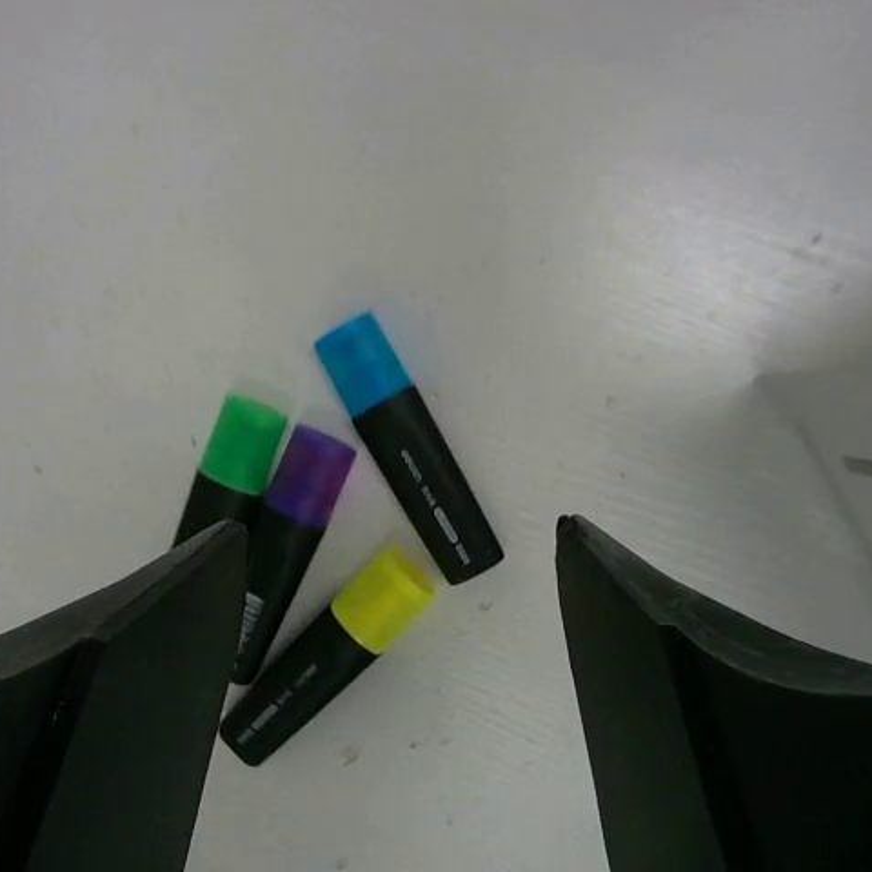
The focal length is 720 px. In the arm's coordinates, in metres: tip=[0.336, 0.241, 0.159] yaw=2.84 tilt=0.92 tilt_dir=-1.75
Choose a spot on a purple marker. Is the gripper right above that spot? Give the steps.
Purple marker: pixel (304, 491)
Spot straight below the gripper: (465, 504)
Gap right in the picture ~ -0.059 m
Gap up in the picture ~ 0.006 m
Picture right, in the arm's axes = (cos(yaw), sin(yaw)) = (cos(2.84), sin(2.84)) = (-0.955, 0.297)
Picture up, in the arm's axes = (-sin(yaw), cos(yaw)) = (-0.297, -0.955)
Move = gap right * picture right + gap up * picture up = -0.059 * (-0.955, 0.297) + 0.006 * (-0.297, -0.955) = (0.055, -0.023) m
Goal = tip + move = (0.336, 0.241) + (0.055, -0.023) = (0.391, 0.218) m
Distance to move = sqrt(0.055**2 + (-0.023)**2) = 0.060 m
Lined up (within 0.02 m)? 0.060 >= 0.02, so no
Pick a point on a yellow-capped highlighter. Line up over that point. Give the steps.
Yellow-capped highlighter: pixel (389, 594)
Spot straight below the gripper: (465, 504)
Gap right in the picture ~ -0.028 m
Gap up in the picture ~ -0.033 m
Picture right, in the arm's axes = (cos(yaw), sin(yaw)) = (cos(2.84), sin(2.84)) = (-0.955, 0.297)
Picture up, in the arm's axes = (-sin(yaw), cos(yaw)) = (-0.297, -0.955)
Move = gap right * picture right + gap up * picture up = -0.028 * (-0.955, 0.297) + (-0.033) * (-0.297, -0.955) = (0.037, 0.023) m
Goal = tip + move = (0.336, 0.241) + (0.037, 0.023) = (0.373, 0.264) m
Distance to move = sqrt(0.037**2 + 0.023**2) = 0.044 m
Lined up to begin with (within 0.02 m)? 0.044 >= 0.02, so no
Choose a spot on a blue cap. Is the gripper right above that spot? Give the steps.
Blue cap: pixel (360, 362)
Spot straight below the gripper: (465, 504)
Gap right in the picture ~ -0.037 m
Gap up in the picture ~ 0.052 m
Picture right, in the arm's axes = (cos(yaw), sin(yaw)) = (cos(2.84), sin(2.84)) = (-0.955, 0.297)
Picture up, in the arm's axes = (-sin(yaw), cos(yaw)) = (-0.297, -0.955)
Move = gap right * picture right + gap up * picture up = -0.037 * (-0.955, 0.297) + 0.052 * (-0.297, -0.955) = (0.020, -0.061) m
Goal = tip + move = (0.336, 0.241) + (0.020, -0.061) = (0.356, 0.180) m
Distance to move = sqrt(0.020**2 + (-0.061)**2) = 0.064 m
Lined up (within 0.02 m)? 0.064 >= 0.02, so no
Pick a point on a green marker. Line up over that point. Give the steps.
Green marker: pixel (231, 476)
Spot straight below the gripper: (465, 504)
Gap right in the picture ~ -0.088 m
Gap up in the picture ~ 0.011 m
Picture right, in the arm's axes = (cos(yaw), sin(yaw)) = (cos(2.84), sin(2.84)) = (-0.955, 0.297)
Picture up, in the arm's axes = (-sin(yaw), cos(yaw)) = (-0.297, -0.955)
Move = gap right * picture right + gap up * picture up = -0.088 * (-0.955, 0.297) + 0.011 * (-0.297, -0.955) = (0.081, -0.037) m
Goal = tip + move = (0.336, 0.241) + (0.081, -0.037) = (0.417, 0.204) m
Distance to move = sqrt(0.081**2 + (-0.037)**2) = 0.089 m
Lined up to begin with (within 0.02 m)? 0.089 >= 0.02, so no
